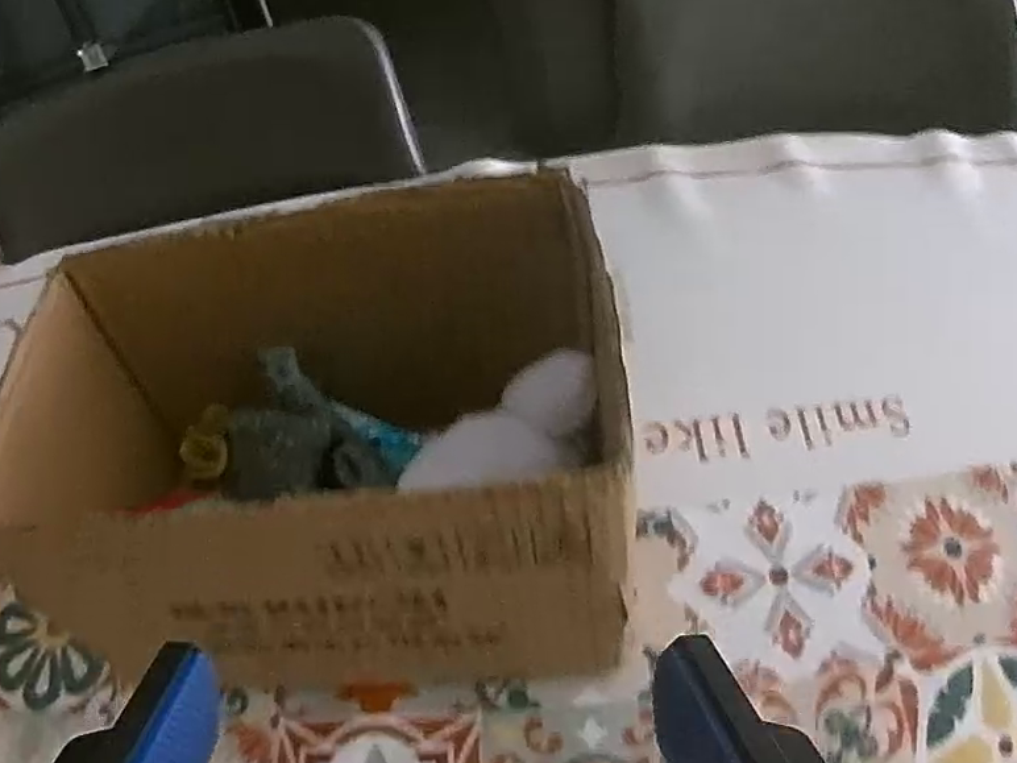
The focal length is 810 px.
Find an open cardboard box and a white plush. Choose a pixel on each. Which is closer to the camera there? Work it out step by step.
Open cardboard box: at (369, 576), depth ~ 25.4 cm
White plush: at (514, 438), depth ~ 31.6 cm
Comparison: 25.4 < 31.6
Closer to the camera: open cardboard box
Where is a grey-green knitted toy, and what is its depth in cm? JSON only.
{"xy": [277, 431], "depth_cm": 33.2}
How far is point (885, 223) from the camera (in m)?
0.455
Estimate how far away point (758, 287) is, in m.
0.443
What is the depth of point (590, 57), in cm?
152.0
